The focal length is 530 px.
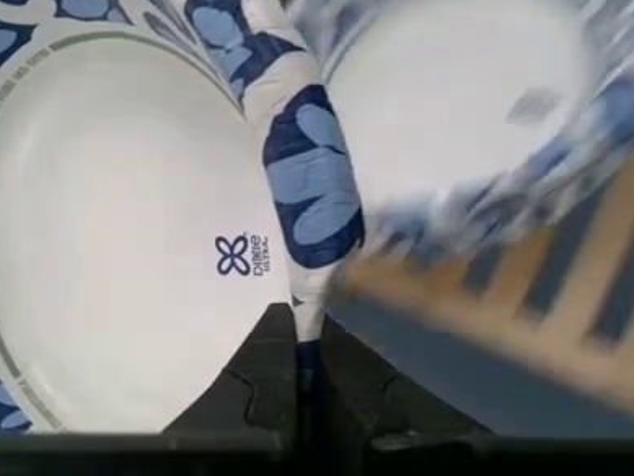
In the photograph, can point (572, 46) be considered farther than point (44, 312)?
Yes

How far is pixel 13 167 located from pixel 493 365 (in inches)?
13.85

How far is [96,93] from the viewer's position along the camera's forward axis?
0.149 metres

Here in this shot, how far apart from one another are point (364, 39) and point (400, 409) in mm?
305

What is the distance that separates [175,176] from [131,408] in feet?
0.227

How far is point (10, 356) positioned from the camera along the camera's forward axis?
0.157 meters

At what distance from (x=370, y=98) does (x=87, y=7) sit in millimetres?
209

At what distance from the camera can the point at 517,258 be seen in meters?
0.261

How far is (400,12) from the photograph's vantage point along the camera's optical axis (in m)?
0.334

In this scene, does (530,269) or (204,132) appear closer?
(204,132)

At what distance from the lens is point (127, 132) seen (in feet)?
0.490

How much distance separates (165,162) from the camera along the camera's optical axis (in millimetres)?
147

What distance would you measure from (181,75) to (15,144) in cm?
6.4

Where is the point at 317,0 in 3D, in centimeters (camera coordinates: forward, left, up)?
(31.7, 0.1, 14.1)

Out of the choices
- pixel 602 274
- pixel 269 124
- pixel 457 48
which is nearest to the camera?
pixel 269 124

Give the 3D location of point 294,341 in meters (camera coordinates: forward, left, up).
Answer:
(0.086, 0.004, -0.017)

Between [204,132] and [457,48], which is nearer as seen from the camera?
[204,132]

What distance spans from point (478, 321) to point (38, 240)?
19.4 centimetres

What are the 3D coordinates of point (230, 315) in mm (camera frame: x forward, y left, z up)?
(142, 24, -21)

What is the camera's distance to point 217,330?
0.143 meters

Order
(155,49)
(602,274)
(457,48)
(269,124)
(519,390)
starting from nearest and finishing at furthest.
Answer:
(269,124) < (155,49) < (602,274) < (457,48) < (519,390)

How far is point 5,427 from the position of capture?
14.7cm

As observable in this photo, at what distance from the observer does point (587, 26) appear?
274 millimetres
